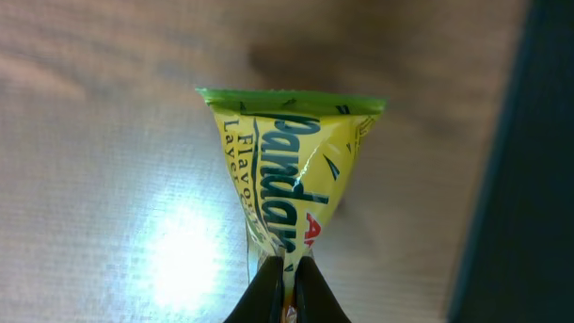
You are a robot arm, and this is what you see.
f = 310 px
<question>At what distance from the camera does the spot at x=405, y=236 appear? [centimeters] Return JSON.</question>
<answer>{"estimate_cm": 16.2}</answer>
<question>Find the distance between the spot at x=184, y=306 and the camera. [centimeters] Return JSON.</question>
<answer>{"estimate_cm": 16.0}</answer>
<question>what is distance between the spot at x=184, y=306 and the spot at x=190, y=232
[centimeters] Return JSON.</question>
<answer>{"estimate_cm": 4.2}</answer>
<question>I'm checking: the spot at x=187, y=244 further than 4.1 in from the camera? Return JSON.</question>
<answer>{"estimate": true}</answer>
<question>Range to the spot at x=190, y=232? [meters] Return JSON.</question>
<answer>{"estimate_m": 0.153}</answer>
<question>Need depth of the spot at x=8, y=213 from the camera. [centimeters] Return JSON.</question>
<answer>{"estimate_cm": 14.5}</answer>
